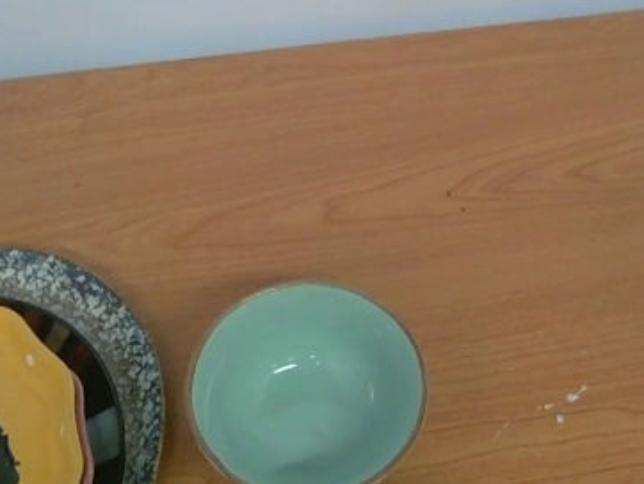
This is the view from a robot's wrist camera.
**farther from camera: point <481, 378> than point <260, 223>? True or false?**
false

**does point <507, 109> exceed 30 cm in distance from the camera
True or false?**
true

**When you look at this picture and think about how far things are from the camera, which would you say is nearer, point <625, 475> or point <637, 303>?**
point <625, 475>

**How distant is point <324, 132> from point <637, 303>?**
25.9 cm

**How far off is point <424, 328> from point <507, 109>?**
22.5 cm

**What's the depth to point <424, 328>?**
43.9 cm

**What depth does the camera see point <324, 132> at?**
55.0 cm

**Not the pixel distance, the real one: how far is point <260, 223> from point <481, 378>?**
18.4 cm

